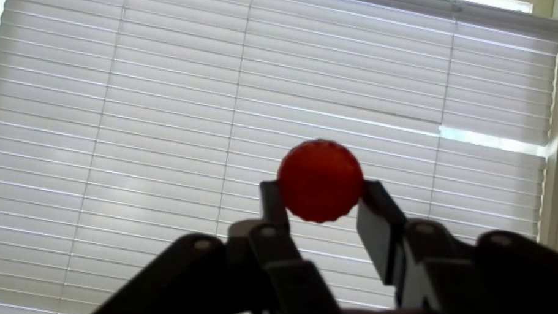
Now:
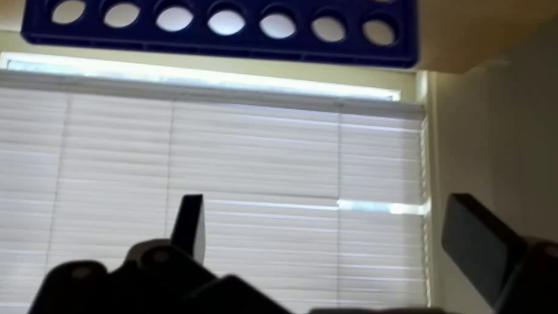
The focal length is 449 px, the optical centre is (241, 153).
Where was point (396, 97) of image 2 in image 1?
[528, 10]
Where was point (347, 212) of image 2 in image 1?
[450, 142]
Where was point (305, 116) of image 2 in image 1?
[413, 18]
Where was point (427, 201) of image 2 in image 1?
[552, 141]
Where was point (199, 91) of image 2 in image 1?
out of view
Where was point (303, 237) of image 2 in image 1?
[391, 163]
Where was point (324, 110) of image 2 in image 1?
[438, 13]
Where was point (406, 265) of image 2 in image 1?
[513, 214]
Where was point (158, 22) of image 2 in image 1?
out of view
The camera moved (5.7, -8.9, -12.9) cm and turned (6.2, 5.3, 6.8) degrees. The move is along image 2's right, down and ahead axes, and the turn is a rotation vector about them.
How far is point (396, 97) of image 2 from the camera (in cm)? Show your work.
Same point in image 1: (528, 10)
Lens distortion: small
Corrected for the turn = (528, 10) rotated by (-6.2, -5.3, -6.8) degrees = (451, 40)
Parallax in y = 40 - 97 = -57 px
Pixels from centre = 40 - 153 = -113 px
Depth = (focal length * move down - pixels from centre * move ahead) / parallax = (449 * (-8.9) - (-113) * (-12.9)) / (-57) = (-3996.1 - 1457.7) / (-57) = -5453.8 / (-57) = 95.7 cm
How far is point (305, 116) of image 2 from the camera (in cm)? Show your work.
Same point in image 1: (413, 18)
Lens distortion: small
Corrected for the turn = (413, 18) rotated by (-6.2, -5.3, -6.8) degrees = (350, 57)
Parallax in y = 57 - 116 = -59 px
Pixels from centre = 57 - 153 = -96 px
Depth = (focal length * move down - pixels from centre * move ahead) / parallax = (449 * (-8.9) - (-96) * (-12.9)) / (-59) = (-3996.1 - 1238.4) / (-59) = -5234.5 / (-59) = 88.7 cm
